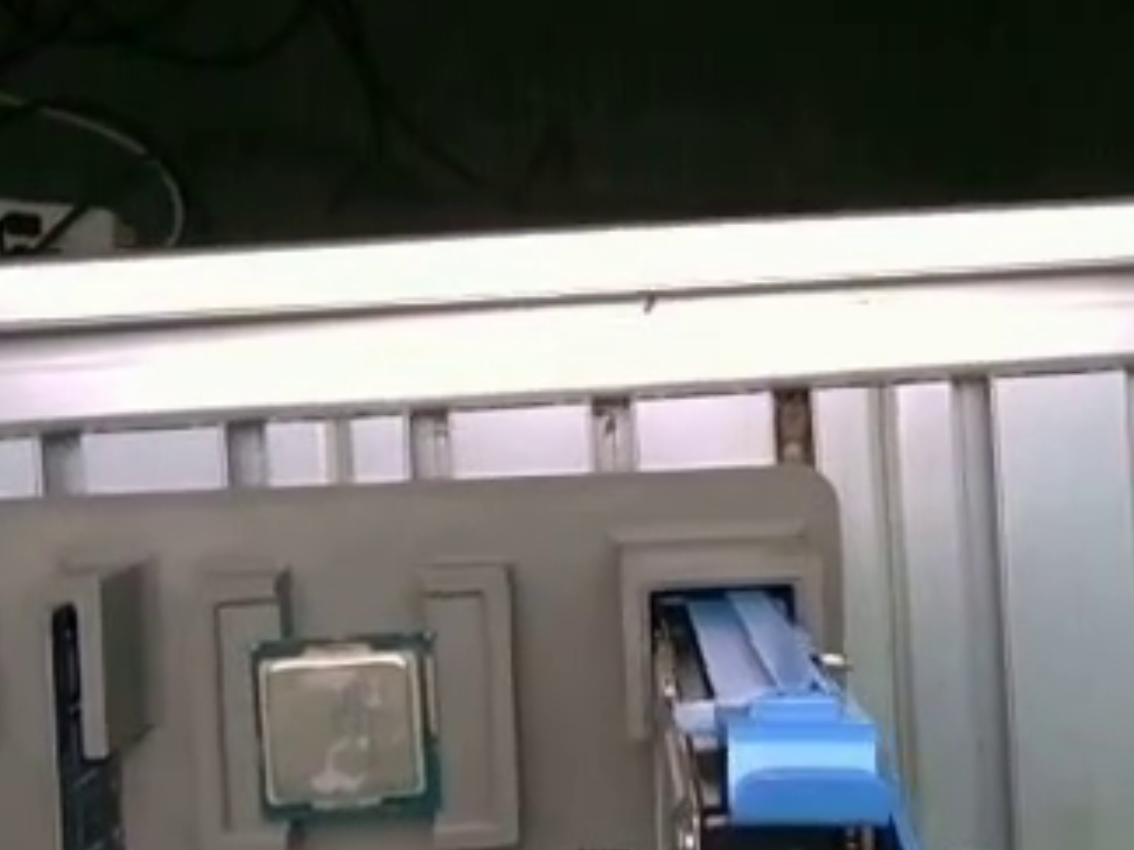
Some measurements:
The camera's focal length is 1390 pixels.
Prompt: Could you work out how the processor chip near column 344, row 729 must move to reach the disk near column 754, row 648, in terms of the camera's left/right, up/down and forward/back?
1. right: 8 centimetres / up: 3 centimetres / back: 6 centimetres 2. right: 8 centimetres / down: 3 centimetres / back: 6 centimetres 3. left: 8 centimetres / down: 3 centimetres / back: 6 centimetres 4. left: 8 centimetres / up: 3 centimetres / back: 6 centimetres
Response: 1

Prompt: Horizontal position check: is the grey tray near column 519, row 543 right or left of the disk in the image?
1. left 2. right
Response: 1

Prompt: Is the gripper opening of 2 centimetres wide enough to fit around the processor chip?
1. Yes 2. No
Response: 2

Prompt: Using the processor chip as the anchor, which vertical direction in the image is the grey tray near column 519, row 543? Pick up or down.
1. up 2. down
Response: 1

